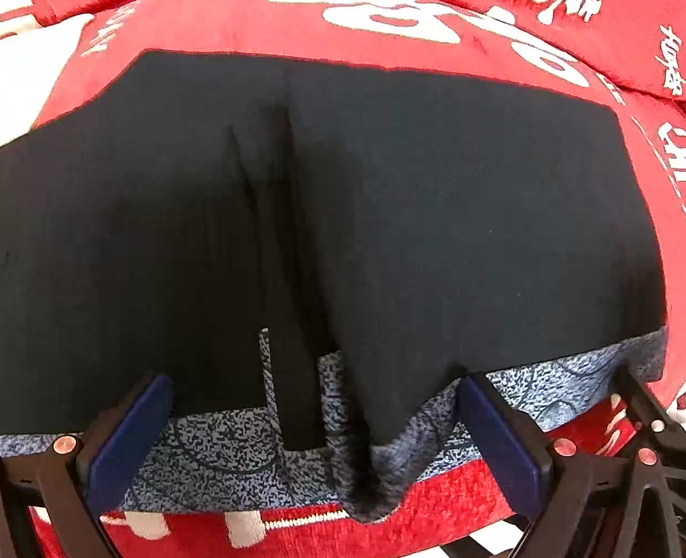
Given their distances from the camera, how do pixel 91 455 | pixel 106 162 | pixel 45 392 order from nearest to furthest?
pixel 91 455, pixel 45 392, pixel 106 162

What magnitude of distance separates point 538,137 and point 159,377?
194 mm

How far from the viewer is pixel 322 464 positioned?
0.331 ft

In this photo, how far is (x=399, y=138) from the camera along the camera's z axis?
0.127 metres

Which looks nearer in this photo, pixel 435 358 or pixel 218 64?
pixel 435 358

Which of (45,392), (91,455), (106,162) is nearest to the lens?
(91,455)

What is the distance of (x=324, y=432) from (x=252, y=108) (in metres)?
0.127

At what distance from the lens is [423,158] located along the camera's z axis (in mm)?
127

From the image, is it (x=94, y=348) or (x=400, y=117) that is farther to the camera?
(x=400, y=117)

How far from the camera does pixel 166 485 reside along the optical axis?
92 mm

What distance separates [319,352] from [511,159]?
0.117 m

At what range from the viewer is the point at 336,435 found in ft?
0.327

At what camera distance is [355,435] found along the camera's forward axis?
3.94 inches

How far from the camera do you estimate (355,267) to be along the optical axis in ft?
0.361

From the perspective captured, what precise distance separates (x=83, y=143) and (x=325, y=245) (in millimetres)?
125

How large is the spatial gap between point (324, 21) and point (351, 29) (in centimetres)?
2.4

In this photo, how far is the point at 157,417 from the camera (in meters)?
0.089

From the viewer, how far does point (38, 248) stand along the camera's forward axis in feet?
0.329

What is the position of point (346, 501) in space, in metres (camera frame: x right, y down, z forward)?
(0.003, 0.074, 0.096)

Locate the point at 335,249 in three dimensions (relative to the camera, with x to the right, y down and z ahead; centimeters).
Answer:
(-0.2, -1.0, 11.0)

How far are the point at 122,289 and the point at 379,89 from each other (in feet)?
0.437

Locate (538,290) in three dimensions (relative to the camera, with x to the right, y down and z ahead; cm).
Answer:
(8.0, 0.5, 12.2)

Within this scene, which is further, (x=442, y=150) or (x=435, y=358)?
(x=442, y=150)
